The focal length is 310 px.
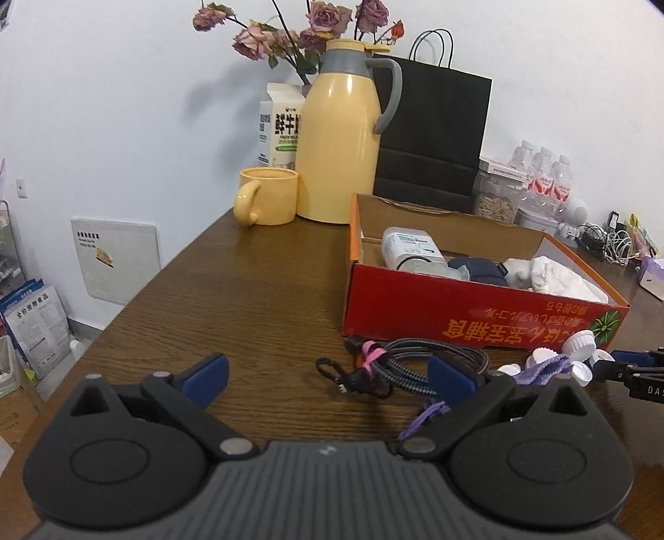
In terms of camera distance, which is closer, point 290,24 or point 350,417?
point 350,417

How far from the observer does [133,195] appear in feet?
2.609

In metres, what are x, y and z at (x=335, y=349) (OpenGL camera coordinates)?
(0.003, -0.065, -0.252)

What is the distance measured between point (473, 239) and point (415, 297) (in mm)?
268

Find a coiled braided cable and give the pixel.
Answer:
(419, 365)

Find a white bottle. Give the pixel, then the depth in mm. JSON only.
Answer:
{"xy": [409, 250], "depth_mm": 344}

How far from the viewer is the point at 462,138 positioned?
0.561 m

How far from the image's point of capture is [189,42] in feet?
1.939

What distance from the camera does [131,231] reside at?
842mm

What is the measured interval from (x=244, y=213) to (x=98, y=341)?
0.267 metres

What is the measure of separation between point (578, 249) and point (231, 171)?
3.134ft

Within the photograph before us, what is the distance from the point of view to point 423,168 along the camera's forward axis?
1.976ft

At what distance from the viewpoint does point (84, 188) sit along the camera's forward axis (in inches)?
31.10

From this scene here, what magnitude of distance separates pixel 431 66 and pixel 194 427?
2.231ft

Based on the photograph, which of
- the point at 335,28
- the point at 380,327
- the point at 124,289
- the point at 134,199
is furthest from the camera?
the point at 124,289

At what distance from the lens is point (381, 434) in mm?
182

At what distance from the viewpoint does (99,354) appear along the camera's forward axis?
0.201m

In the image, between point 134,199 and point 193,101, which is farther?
point 134,199

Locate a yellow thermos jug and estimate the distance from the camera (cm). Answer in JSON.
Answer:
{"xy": [340, 145], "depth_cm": 46.0}

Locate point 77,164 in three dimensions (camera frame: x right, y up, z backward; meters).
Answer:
(-0.857, 0.366, -0.749)
